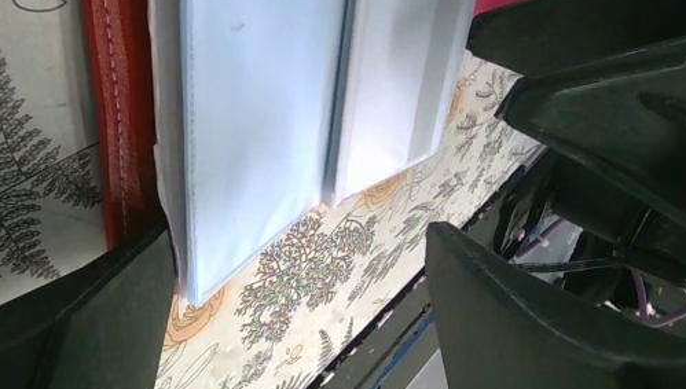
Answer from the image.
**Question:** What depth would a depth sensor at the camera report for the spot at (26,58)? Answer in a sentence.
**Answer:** The camera is 10.1 centimeters from the spot at (26,58).

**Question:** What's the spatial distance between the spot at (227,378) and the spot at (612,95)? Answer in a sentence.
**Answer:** The distance is about 16.1 centimeters.

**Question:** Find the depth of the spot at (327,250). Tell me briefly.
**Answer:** About 24.0 centimeters.

